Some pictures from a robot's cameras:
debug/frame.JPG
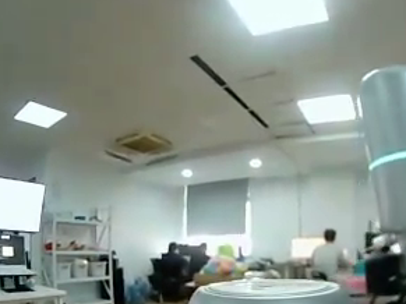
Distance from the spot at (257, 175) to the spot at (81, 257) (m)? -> 3.43 m
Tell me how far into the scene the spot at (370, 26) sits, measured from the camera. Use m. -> 1.94 m
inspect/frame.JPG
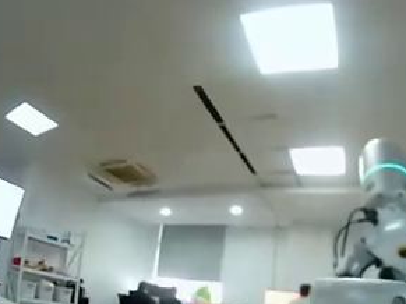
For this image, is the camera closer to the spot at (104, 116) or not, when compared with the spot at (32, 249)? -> yes
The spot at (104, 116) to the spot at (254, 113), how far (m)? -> 1.60 m
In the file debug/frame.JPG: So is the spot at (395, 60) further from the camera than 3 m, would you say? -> no
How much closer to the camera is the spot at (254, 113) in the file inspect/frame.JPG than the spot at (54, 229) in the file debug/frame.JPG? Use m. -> 1.11 m
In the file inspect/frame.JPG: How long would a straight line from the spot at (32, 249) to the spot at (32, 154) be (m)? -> 1.42 m
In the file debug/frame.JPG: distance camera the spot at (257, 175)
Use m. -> 5.36 m
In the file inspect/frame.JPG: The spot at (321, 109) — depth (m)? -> 2.54 m
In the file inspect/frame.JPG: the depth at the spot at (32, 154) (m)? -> 4.10 m
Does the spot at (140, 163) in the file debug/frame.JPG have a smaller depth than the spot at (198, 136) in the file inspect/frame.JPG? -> no
